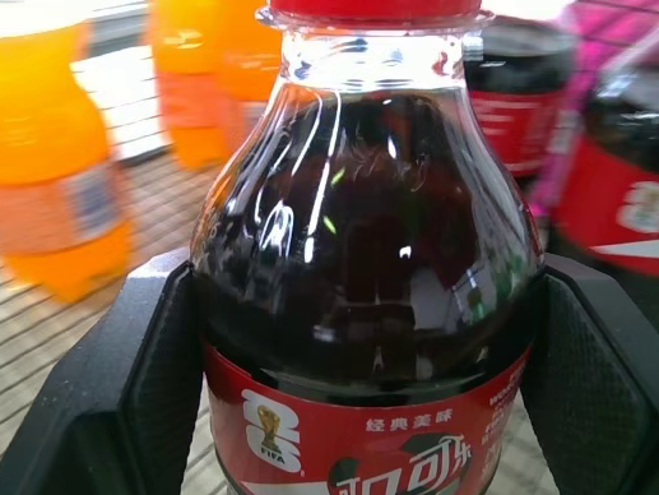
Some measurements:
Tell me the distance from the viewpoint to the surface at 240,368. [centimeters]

The camera is 7.2 centimeters from the surface at 240,368.

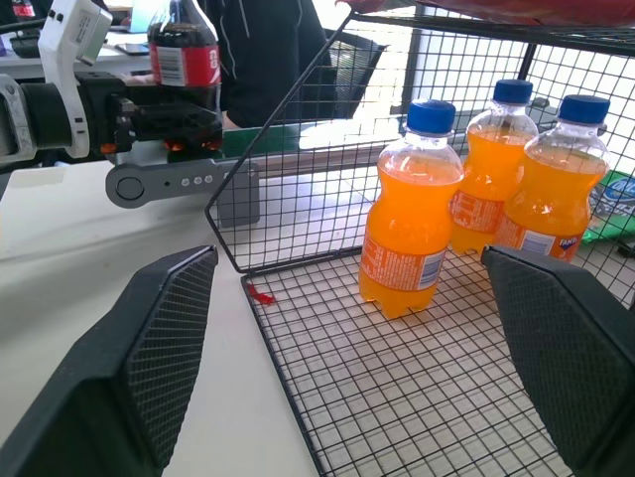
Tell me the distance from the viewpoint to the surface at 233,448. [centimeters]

The camera is 21.4 centimeters from the surface at 233,448.

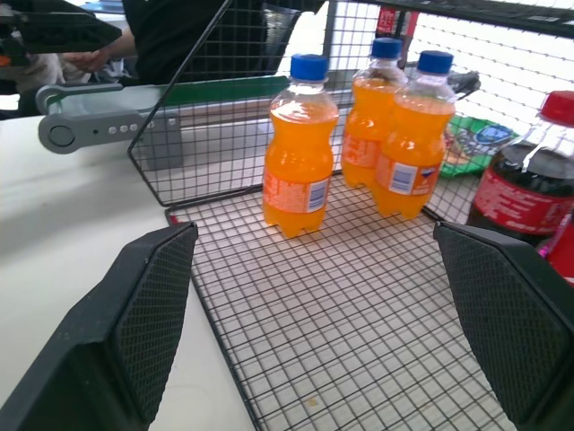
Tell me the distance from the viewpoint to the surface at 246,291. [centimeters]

The camera is 27.9 centimeters from the surface at 246,291.

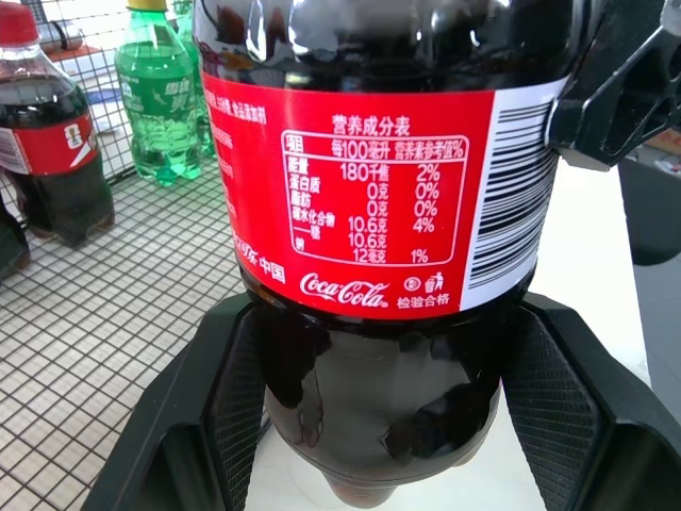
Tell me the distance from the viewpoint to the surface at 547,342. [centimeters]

The camera is 7.1 centimeters from the surface at 547,342.

